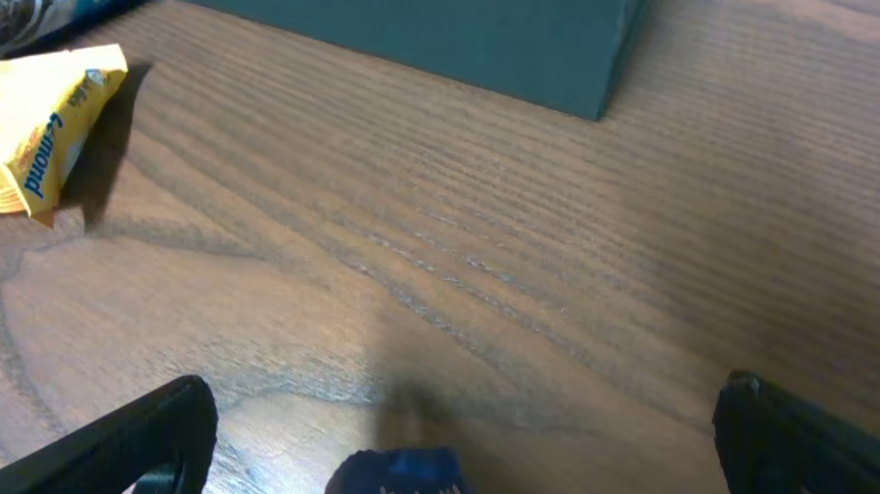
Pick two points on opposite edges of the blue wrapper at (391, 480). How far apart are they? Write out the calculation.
Real size ≈ 3.1 cm
Edge pixels: (330, 480), (464, 480)
Size in the image = 464 − 330 = 134 px
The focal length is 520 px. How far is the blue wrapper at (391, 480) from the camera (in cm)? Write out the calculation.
Distance from the camera = focal length × real size ÷ size in the image = 520 × 3.1 ÷ 134 = 12.0 cm
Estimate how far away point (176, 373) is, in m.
0.153
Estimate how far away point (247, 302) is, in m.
0.163
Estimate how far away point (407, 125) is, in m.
0.192
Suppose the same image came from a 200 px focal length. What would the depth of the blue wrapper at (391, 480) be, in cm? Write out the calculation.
Distance from the camera = focal length × real size ÷ size in the image = 200 × 3.1 ÷ 134 = 4.6 cm
